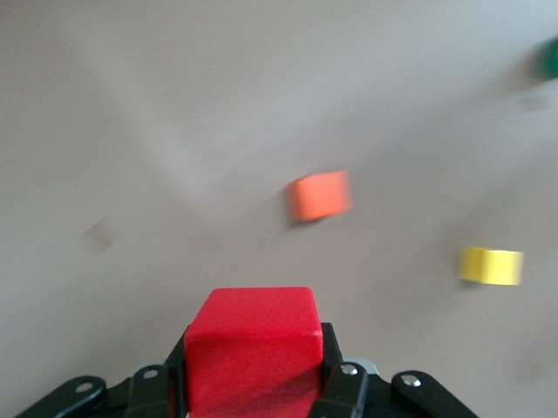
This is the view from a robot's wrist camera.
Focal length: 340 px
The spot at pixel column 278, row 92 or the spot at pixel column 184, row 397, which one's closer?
the spot at pixel column 184, row 397
